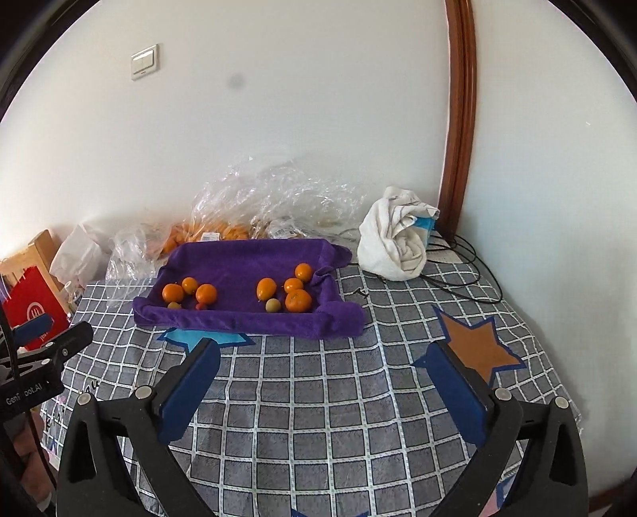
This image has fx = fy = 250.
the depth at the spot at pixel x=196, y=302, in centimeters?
40.3 centimeters

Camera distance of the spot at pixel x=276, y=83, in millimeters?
436 millimeters

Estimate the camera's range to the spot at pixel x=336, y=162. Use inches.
22.4 inches

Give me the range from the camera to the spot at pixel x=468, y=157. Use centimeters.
51.3 centimeters

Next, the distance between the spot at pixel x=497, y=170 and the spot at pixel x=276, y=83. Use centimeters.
55.0 centimeters

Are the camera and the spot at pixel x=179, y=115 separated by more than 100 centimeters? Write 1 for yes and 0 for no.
0

